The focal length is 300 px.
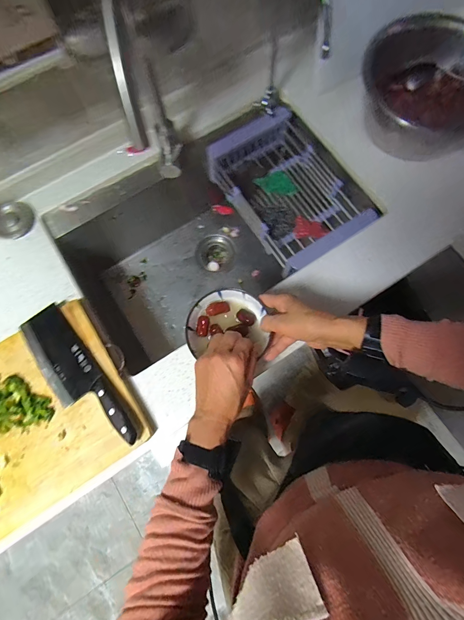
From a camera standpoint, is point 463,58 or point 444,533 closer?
point 444,533

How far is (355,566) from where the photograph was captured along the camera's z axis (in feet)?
0.696

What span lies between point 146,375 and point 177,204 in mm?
496

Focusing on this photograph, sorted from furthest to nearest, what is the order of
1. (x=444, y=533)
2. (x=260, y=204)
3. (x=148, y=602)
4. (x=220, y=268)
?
(x=220, y=268) > (x=260, y=204) > (x=148, y=602) > (x=444, y=533)

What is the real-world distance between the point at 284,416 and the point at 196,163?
0.919 meters

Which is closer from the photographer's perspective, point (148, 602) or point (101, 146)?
point (148, 602)

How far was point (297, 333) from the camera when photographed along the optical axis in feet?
1.403

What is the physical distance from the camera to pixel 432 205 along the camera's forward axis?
70.5cm

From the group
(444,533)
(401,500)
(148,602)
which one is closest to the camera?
(444,533)

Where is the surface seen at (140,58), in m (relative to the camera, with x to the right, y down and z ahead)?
(-0.144, -0.395, 0.474)

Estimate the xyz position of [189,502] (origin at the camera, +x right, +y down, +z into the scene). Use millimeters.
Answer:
(-47, 215, 337)

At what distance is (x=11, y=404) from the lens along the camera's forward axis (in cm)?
50.0

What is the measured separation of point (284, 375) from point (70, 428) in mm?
882

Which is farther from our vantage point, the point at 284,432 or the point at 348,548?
the point at 284,432

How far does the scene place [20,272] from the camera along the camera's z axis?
597 millimetres

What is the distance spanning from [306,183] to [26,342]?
70.4 cm

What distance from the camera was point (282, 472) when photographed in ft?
1.413

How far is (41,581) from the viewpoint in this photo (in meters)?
1.104

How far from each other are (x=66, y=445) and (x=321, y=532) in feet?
1.421

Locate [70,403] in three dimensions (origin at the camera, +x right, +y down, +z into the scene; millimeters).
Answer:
(-274, 158, 512)

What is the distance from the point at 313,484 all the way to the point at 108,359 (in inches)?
15.23

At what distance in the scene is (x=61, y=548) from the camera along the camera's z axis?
1.131m

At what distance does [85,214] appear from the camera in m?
0.652
